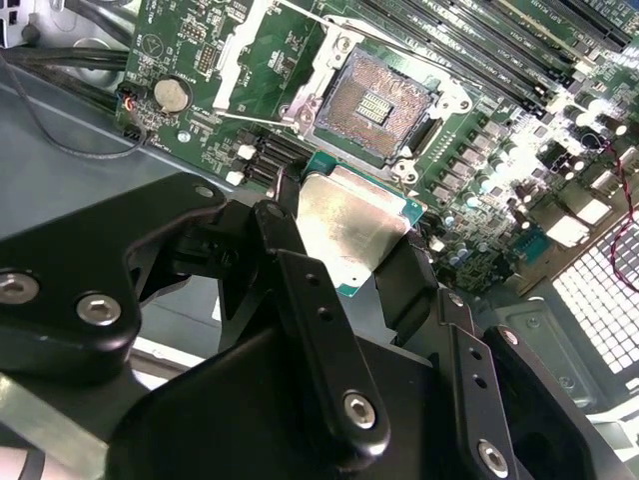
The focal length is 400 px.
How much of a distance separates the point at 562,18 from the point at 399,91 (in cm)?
9.3

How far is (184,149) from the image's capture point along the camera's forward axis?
263 millimetres

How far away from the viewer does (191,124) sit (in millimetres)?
253

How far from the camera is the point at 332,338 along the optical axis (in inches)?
2.98

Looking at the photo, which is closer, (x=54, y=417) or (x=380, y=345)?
(x=54, y=417)

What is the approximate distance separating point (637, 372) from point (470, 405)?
186 millimetres

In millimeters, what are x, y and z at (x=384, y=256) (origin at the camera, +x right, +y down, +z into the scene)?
(26, 8, 154)

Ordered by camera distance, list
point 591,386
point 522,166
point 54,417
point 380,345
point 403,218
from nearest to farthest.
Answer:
point 54,417
point 380,345
point 403,218
point 591,386
point 522,166

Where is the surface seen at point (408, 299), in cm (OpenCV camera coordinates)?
(3.1, 2.1, 13.5)

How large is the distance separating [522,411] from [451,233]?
0.19 m

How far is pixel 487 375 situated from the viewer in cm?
9.0

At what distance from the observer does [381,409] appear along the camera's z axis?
0.219 ft

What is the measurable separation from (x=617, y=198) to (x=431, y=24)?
0.533 feet

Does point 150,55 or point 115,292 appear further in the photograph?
point 150,55

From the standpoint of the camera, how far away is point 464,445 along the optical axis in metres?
0.07

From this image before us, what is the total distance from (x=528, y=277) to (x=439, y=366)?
0.23 meters

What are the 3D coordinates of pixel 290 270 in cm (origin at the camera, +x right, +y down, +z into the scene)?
(-0.6, 0.7, 8.9)

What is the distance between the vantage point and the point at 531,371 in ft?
0.34

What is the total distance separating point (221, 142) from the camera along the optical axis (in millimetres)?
260

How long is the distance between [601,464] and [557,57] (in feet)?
0.70

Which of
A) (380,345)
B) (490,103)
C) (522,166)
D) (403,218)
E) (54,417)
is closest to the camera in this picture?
(54,417)

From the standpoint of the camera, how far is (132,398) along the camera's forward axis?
0.204 feet

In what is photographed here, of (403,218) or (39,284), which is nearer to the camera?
(39,284)
